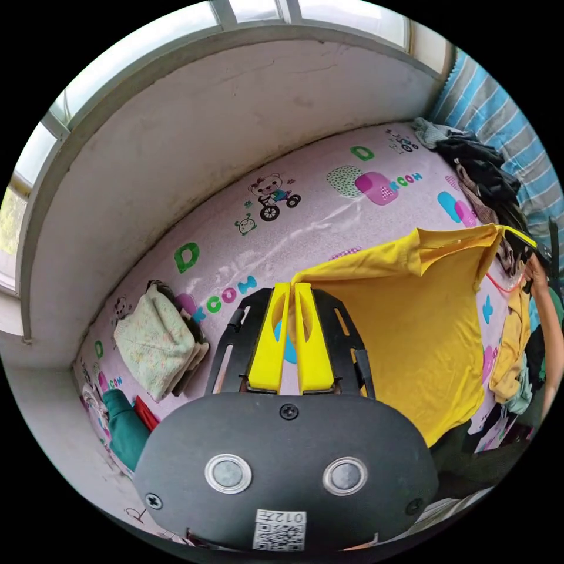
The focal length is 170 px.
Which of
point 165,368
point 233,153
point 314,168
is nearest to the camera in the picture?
point 165,368

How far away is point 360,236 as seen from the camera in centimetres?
47.2

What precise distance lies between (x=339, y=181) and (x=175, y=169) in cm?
56.6

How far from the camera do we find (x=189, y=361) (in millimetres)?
386

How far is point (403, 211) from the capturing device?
0.470 meters

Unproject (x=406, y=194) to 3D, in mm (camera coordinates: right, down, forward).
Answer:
(475, -357, 480)

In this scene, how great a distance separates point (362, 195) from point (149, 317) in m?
0.781

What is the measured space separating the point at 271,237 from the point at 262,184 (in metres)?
0.239

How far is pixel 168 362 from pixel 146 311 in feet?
0.525

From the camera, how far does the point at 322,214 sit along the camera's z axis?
501 mm

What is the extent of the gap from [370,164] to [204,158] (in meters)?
0.639

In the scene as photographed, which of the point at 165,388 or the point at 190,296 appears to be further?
the point at 190,296

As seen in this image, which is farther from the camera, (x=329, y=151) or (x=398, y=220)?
(x=329, y=151)

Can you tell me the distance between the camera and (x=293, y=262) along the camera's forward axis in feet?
1.585

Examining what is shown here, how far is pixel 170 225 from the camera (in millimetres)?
571

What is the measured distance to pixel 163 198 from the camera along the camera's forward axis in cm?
43.9

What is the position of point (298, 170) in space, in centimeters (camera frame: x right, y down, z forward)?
(5.3, -44.6, 55.1)

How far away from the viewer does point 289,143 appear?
1.760ft

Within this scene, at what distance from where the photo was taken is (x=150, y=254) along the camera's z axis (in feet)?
1.884

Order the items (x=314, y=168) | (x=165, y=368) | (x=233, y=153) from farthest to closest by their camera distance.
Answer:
(x=314, y=168)
(x=233, y=153)
(x=165, y=368)

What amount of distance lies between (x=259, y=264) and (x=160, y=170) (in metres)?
0.444

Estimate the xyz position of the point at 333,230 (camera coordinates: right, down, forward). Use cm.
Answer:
(15.0, -17.2, 48.7)
